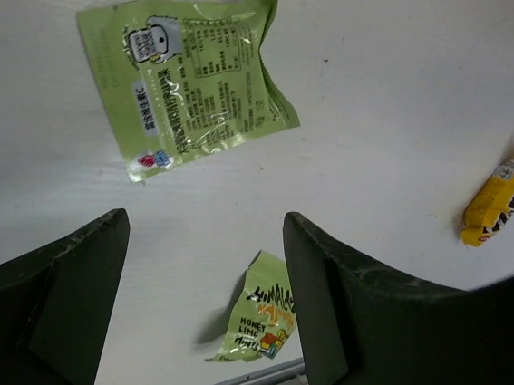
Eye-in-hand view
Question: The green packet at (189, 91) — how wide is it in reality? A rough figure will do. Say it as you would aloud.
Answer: eight centimetres

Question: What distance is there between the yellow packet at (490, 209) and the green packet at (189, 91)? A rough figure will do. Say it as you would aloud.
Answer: thirty-seven centimetres

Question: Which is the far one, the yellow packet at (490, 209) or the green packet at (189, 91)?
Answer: the yellow packet

